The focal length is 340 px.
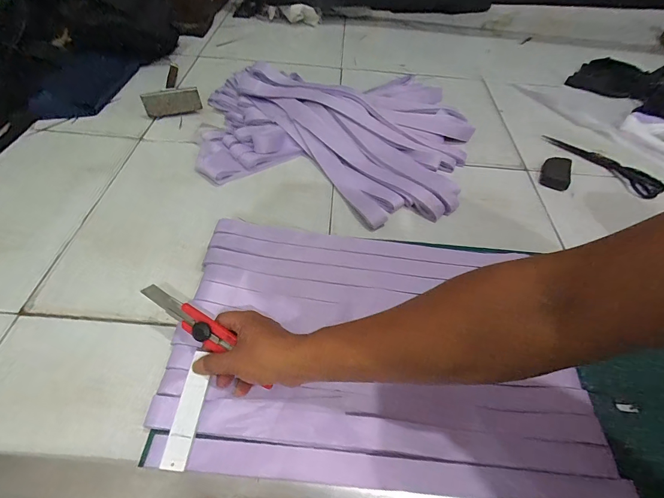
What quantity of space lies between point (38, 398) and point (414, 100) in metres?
0.809

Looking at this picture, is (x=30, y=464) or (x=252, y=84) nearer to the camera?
(x=30, y=464)

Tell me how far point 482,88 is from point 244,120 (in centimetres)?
69.0

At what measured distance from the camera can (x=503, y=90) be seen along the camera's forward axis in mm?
935

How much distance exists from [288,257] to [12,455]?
367 millimetres

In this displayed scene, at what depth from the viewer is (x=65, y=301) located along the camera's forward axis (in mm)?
454

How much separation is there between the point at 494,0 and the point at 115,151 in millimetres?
1263

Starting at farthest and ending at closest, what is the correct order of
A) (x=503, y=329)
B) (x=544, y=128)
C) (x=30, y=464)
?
(x=544, y=128), (x=30, y=464), (x=503, y=329)

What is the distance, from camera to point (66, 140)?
2.160 feet

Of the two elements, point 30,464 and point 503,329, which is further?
point 30,464

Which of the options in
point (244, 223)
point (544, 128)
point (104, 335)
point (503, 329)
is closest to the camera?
point (503, 329)

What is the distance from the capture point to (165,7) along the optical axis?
91.4cm

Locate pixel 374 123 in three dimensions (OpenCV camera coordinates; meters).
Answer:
(0.084, -0.249, 0.677)

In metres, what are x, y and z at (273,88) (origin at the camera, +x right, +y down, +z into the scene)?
(-0.120, -0.332, 0.704)

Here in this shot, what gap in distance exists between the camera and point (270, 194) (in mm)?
618

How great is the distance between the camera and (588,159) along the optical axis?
2.384 ft

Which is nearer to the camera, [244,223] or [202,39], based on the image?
[244,223]

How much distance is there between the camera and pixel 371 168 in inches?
25.42

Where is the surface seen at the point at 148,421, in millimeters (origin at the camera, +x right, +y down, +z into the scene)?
(-195, 183, 362)

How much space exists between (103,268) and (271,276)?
237 mm

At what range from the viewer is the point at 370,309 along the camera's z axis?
1.547 ft

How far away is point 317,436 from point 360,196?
0.389 metres

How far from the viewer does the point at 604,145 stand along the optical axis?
759mm
